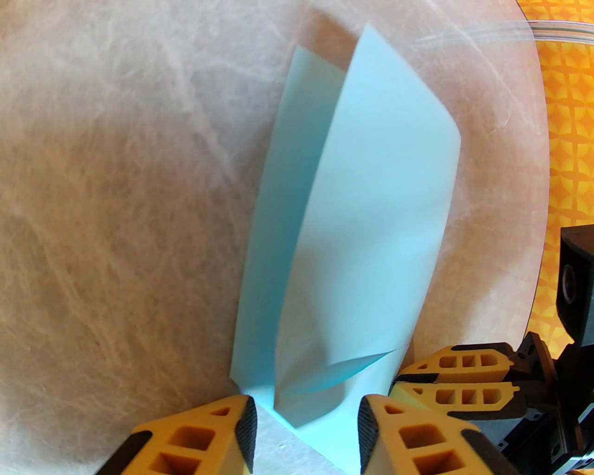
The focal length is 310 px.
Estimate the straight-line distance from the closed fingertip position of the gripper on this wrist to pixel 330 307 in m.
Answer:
0.033

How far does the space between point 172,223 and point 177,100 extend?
3.0 cm

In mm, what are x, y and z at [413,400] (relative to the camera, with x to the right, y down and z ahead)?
(54, 71, 126)

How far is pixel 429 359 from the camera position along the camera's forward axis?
0.490 ft

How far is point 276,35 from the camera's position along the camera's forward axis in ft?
0.245

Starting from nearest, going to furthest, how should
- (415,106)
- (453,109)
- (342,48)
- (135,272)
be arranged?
(135,272), (342,48), (415,106), (453,109)

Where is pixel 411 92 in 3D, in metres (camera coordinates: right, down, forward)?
(0.047, -0.064, 0.110)

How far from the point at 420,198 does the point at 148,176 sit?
10.0cm

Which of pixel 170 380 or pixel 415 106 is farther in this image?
pixel 415 106

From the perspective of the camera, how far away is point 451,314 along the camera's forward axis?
6.99 inches

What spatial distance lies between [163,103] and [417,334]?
0.508ft

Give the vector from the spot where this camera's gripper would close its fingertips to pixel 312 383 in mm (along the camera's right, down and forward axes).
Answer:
(11, 4, 16)

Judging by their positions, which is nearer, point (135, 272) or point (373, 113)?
point (135, 272)

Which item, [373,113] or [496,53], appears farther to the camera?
[496,53]

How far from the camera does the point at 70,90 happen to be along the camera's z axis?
0.048 metres

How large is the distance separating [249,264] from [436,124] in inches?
4.00

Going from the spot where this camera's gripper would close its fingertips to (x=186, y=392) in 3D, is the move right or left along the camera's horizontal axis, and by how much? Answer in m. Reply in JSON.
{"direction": "left", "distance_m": 0.027}

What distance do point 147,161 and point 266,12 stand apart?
5.6 centimetres

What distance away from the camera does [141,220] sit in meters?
0.066

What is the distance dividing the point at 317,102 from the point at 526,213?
0.318m

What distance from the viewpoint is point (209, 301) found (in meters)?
0.081

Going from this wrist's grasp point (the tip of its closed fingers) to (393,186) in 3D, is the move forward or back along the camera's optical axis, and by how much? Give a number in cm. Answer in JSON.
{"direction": "forward", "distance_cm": 1.7}

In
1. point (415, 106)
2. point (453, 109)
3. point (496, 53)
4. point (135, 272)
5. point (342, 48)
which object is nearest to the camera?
point (135, 272)

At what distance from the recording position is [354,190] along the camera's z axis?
0.101 m

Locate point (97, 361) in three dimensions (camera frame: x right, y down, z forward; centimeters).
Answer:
(-5.1, 2.9, 6.3)

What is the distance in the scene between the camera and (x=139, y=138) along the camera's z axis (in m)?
0.061

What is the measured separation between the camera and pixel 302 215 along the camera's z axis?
93 millimetres
